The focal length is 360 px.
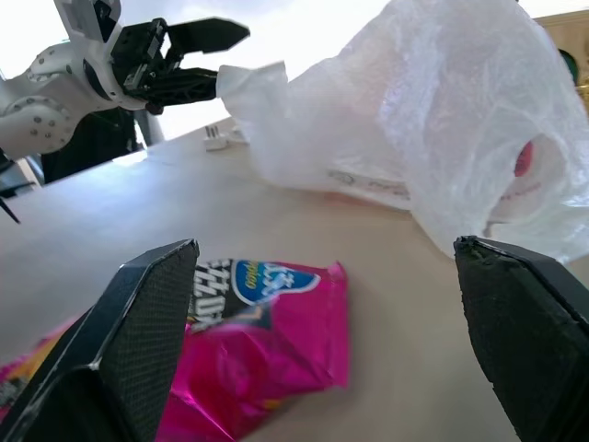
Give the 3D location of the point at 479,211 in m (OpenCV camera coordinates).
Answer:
(0.121, -0.006, 0.233)

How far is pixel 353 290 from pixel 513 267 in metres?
0.171

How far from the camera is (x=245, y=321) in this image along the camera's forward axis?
0.573 ft

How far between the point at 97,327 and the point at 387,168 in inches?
10.71

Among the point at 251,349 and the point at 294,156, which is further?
the point at 294,156

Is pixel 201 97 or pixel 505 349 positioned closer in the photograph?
pixel 505 349

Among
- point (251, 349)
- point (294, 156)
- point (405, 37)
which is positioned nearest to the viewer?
point (251, 349)

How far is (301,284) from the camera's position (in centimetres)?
20.0

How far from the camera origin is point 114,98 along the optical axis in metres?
0.327

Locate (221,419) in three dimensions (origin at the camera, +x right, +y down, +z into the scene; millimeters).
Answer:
(-32, 90, 162)

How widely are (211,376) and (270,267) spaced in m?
0.071

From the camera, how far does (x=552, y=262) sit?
7.1cm

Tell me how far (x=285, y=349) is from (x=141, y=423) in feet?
0.338

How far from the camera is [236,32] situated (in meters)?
0.332

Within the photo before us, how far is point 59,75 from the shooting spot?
314 mm

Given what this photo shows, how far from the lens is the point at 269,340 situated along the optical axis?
6.50 inches

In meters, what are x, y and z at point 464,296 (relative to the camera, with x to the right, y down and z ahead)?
(0.045, 0.020, 0.095)

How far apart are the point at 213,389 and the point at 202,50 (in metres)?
0.305

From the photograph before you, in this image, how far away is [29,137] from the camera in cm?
31.9

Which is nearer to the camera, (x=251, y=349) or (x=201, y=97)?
(x=251, y=349)

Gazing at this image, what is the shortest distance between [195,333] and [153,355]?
0.121 meters

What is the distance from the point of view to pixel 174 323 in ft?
0.270

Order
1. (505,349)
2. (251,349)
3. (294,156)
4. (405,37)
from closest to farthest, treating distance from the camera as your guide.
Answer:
1. (505,349)
2. (251,349)
3. (405,37)
4. (294,156)
